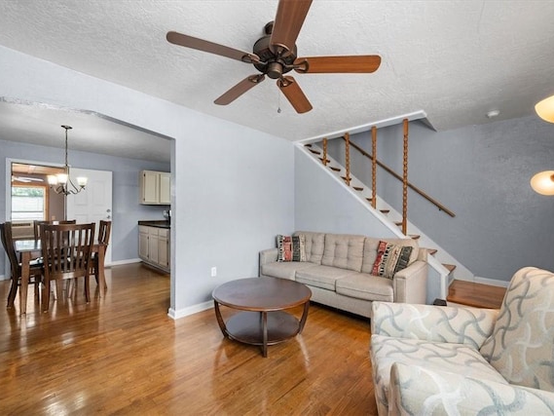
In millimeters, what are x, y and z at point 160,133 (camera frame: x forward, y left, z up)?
(2824, 1309, 826)

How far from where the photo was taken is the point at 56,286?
3.18 metres

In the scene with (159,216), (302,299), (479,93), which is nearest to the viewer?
(302,299)

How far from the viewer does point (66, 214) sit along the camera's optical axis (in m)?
4.92

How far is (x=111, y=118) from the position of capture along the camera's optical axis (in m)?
2.46

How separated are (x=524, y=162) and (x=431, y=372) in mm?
4013

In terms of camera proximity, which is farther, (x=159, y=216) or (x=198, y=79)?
(x=159, y=216)

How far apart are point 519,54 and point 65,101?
12.1ft

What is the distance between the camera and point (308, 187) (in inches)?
169

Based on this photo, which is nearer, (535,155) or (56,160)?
(535,155)

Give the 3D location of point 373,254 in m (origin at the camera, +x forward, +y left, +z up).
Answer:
(3.28, -1.21, -0.59)

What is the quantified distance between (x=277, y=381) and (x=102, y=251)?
3.11 metres

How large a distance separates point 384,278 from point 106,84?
3.51 metres

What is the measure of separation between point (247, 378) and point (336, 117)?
9.78 feet

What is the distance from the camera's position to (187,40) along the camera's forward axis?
4.51ft

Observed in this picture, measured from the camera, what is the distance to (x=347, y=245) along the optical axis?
353 centimetres

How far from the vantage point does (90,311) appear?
9.79 feet

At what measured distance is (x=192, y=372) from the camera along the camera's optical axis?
6.27ft

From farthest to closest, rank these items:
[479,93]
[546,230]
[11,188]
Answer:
[11,188], [546,230], [479,93]

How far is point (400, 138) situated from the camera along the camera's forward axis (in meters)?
4.42

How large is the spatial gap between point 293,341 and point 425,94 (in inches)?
110

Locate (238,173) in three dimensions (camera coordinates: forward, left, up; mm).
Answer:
(3620, 558, 483)

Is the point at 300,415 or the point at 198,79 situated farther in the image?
the point at 198,79
